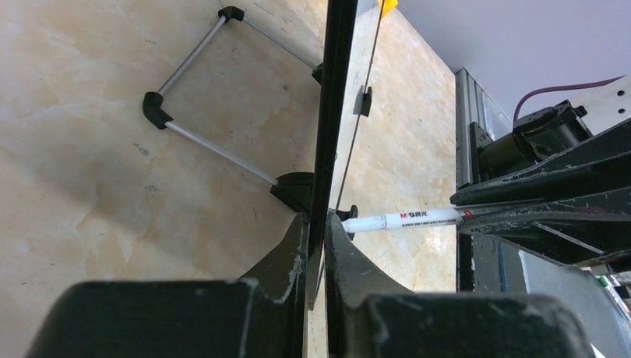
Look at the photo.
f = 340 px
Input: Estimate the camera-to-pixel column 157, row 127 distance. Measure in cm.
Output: 22 cm
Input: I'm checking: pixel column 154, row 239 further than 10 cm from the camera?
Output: yes
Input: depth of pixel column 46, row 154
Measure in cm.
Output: 17 cm
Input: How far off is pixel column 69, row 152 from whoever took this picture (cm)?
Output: 18 cm
